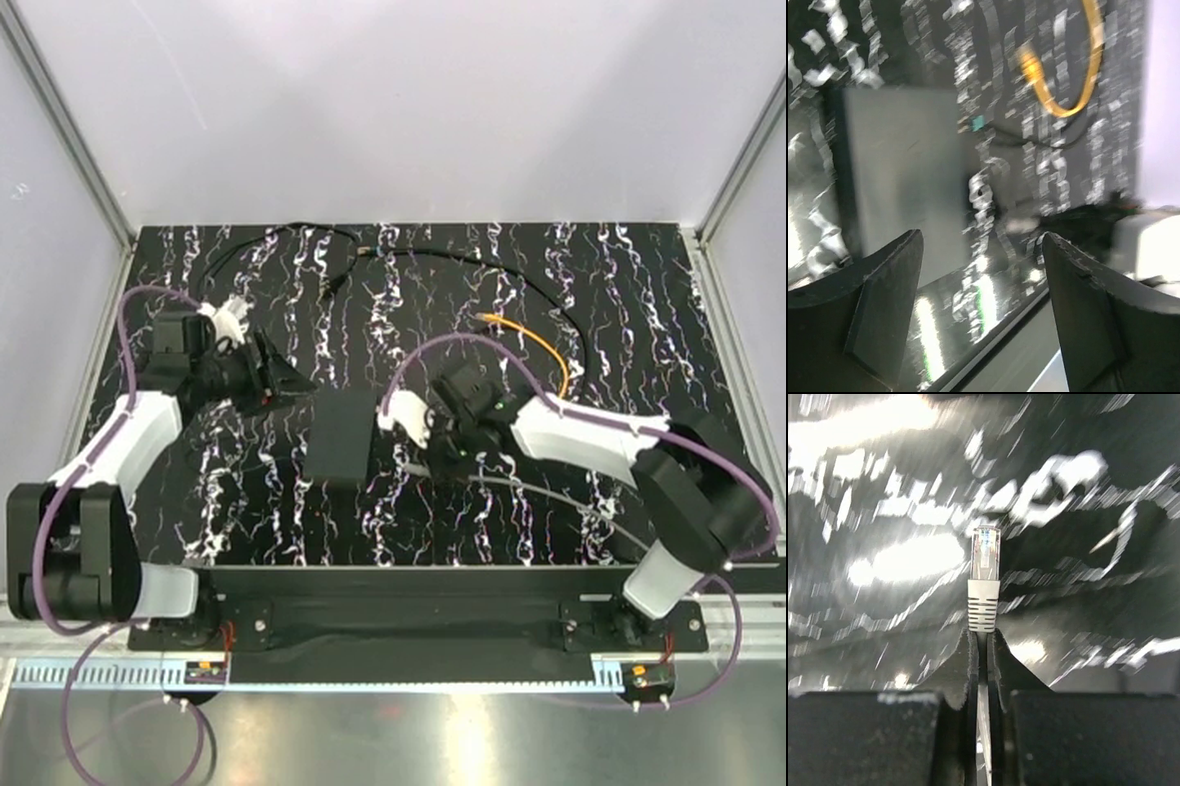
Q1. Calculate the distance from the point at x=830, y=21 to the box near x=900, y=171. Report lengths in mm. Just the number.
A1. 107

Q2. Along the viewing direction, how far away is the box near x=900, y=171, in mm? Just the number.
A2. 234

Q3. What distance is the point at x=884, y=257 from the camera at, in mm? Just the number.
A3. 105

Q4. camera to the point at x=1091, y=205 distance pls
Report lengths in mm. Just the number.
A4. 369

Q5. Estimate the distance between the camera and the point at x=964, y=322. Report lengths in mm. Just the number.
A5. 356

